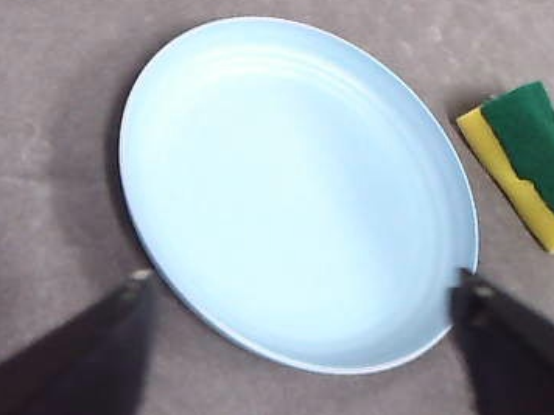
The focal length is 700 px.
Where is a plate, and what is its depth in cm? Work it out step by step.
Location: (296, 191)
Opposite edges: (155, 54), (441, 340)
Span in the image = √((441 - 155)² + (340 - 54)²) = 404 px
Real span ≈ 20.5 cm
Distance from the camera = focal length × real span / span in the image = 700 × 20.5 / 404 = 35.5 cm
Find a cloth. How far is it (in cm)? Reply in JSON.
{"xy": [545, 165], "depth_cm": 44.5}
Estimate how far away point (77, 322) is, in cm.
10.8
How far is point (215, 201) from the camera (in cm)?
35.1
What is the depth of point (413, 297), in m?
0.372
